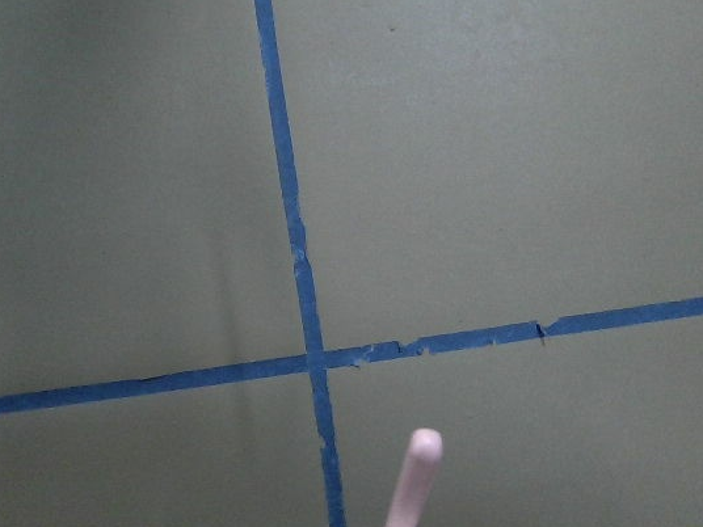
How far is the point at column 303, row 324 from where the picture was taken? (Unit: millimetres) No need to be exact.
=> That's 343 millimetres.
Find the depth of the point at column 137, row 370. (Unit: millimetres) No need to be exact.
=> About 341 millimetres from the camera.
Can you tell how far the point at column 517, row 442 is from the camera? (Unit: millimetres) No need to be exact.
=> It's about 338 millimetres away.
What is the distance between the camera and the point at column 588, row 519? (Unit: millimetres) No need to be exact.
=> Somewhere near 334 millimetres.
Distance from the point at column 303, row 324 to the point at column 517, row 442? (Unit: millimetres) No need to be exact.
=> Close to 134 millimetres.
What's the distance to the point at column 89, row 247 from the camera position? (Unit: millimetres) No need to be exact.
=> Somewhere near 347 millimetres.
